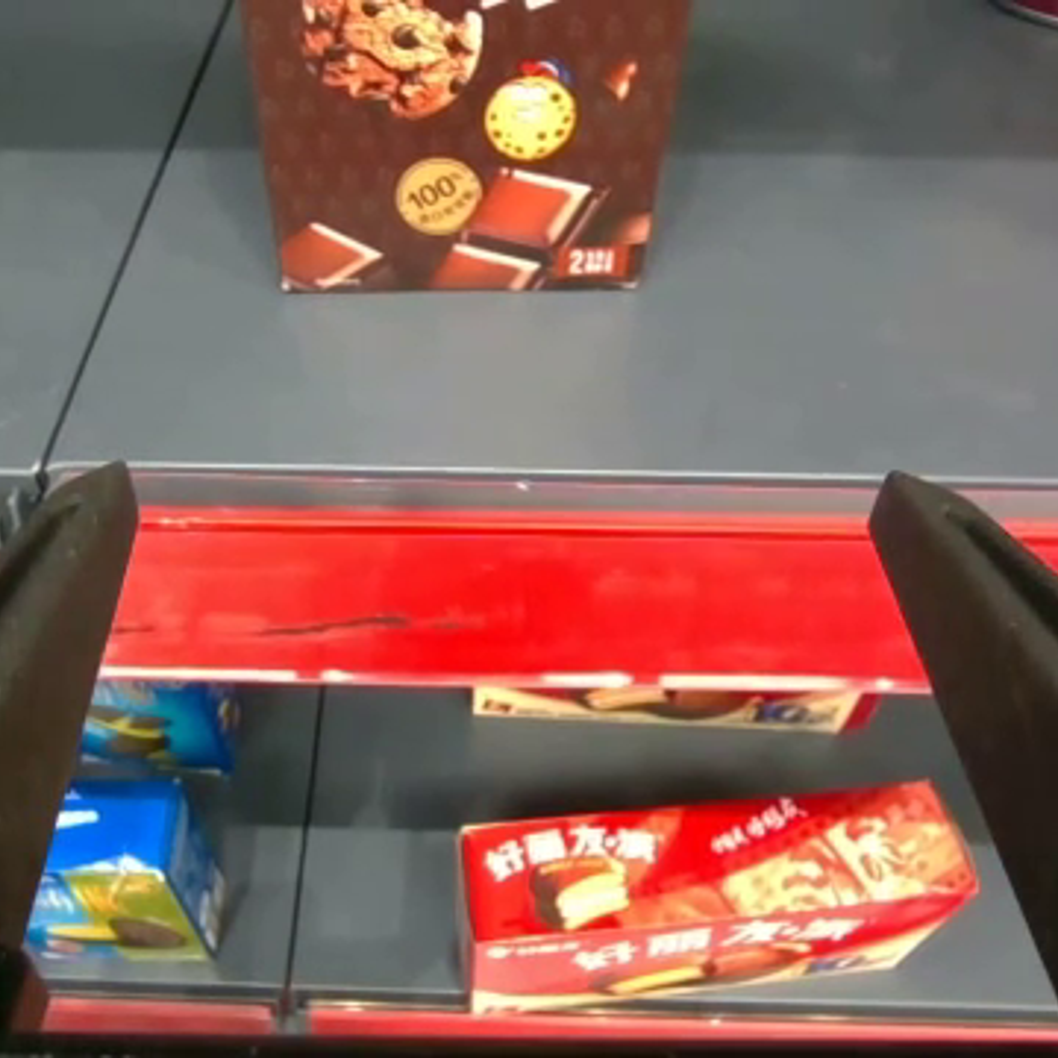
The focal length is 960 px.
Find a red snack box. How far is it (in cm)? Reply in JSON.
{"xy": [712, 880], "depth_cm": 46.8}
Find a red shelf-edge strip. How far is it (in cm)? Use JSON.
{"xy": [477, 601], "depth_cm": 21.9}
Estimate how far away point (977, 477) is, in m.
0.207
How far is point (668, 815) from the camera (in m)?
0.487
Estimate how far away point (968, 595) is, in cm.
10.2
